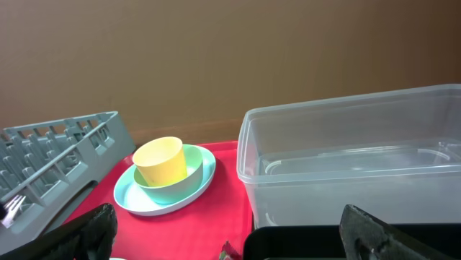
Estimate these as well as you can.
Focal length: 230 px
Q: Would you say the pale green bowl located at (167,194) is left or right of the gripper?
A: left
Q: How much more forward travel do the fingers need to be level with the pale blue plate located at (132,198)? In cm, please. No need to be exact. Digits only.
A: 24
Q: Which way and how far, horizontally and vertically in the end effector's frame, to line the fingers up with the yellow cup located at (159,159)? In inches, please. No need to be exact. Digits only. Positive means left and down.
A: 4, 4
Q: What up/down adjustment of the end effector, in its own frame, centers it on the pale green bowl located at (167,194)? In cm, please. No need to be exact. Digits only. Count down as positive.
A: 16
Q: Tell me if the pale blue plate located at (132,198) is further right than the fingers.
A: No
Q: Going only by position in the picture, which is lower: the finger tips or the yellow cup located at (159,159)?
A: The finger tips
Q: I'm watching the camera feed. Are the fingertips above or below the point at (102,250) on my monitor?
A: Above
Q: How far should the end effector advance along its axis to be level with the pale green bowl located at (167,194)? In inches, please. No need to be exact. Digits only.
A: 8
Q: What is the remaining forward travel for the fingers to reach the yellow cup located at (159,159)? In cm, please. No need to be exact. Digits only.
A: 22
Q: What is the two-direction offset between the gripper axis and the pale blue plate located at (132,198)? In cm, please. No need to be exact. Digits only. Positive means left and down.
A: 17, 20
